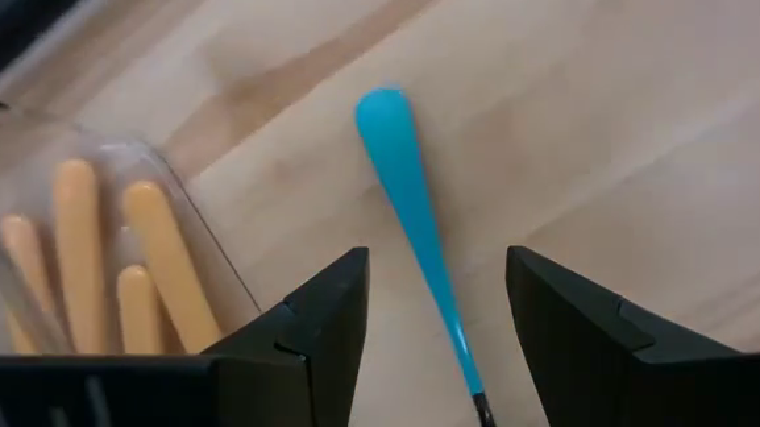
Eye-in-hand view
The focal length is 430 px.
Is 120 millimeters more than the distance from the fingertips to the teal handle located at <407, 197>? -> yes
